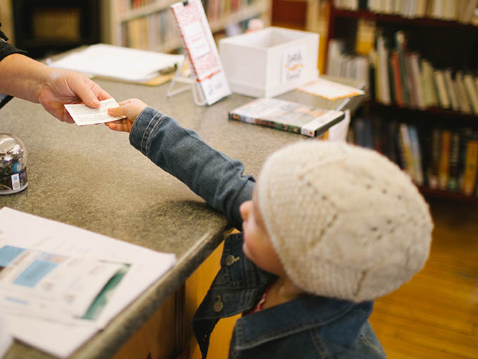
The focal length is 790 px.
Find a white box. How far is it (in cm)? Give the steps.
Pixel: (269, 60)
Opposite edges: (222, 67), (316, 54)
Span in pixels = √((316 - 222)² + (67 - 54)²) = 95 px
True span ≈ 19.0 cm
Depth = focal length × true span / span in pixels = 790 × 19.0 / 95 = 158.0 cm
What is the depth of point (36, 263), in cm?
97.5
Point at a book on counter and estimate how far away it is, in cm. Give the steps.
Pixel: (287, 116)
Opposite edges: (231, 110), (340, 120)
Span in pixels = √((340 - 231)² + (120 - 110)²) = 109 px
True span ≈ 19.8 cm
Depth = focal length × true span / span in pixels = 790 × 19.8 / 109 = 143.5 cm
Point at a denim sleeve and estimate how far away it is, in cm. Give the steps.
Pixel: (193, 163)
Opposite edges: (136, 118), (245, 200)
Span in pixels = √((245 - 136)² + (200 - 118)²) = 136 px
True span ≈ 19.6 cm
Depth = focal length × true span / span in pixels = 790 × 19.6 / 136 = 113.9 cm
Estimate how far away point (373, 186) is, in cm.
88.8
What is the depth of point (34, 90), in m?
1.32
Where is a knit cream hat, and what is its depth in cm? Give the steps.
Pixel: (343, 219)
Opposite edges: (264, 164), (418, 271)
Span in pixels = √((418 - 264)² + (271 - 164)²) = 188 px
True span ≈ 21.2 cm
Depth = focal length × true span / span in pixels = 790 × 21.2 / 188 = 89.1 cm
